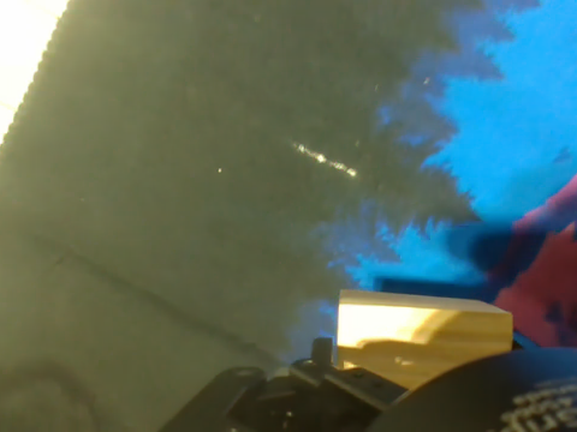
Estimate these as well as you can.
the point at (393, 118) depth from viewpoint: 35.0 centimeters
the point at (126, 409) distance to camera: 39.6 centimeters
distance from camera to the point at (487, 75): 33.8 centimeters
